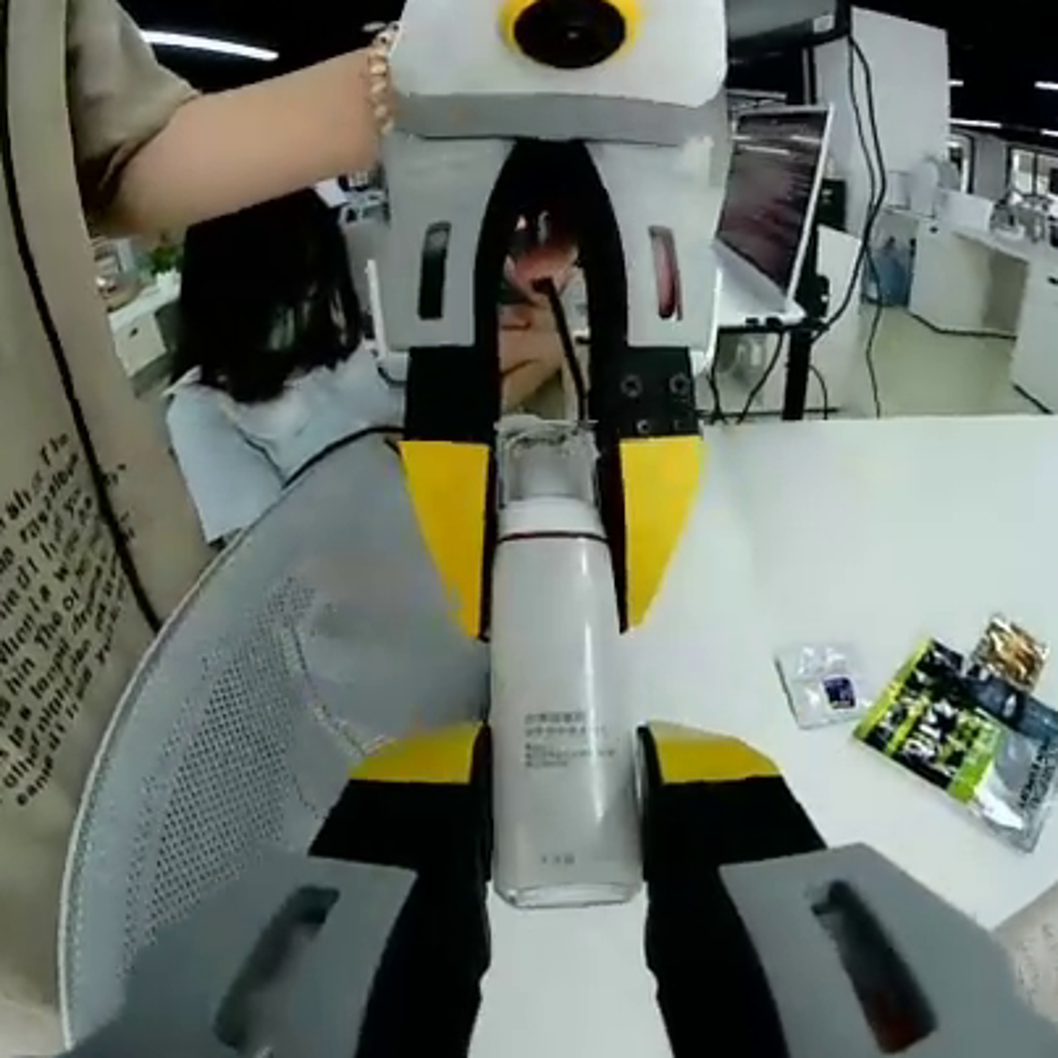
[request] What's the range from the camera to the monitor @ column 778, row 156? Report lengths in centimetres. No need to be exact. Reply in plain English.
[reply] The estimated depth of the monitor @ column 778, row 156 from the camera is 56 centimetres.
[request] How far off is the small bottle @ column 563, row 731 from whoever took this picture? Report lengths in centimetres. No need to be exact. Reply in plain English.
[reply] Seen from the camera, the small bottle @ column 563, row 731 lies at a depth of 10 centimetres.
[request] Could a parallel gripper set to 6 centimetres close around the small bottle @ column 563, row 731?
[reply] Yep.
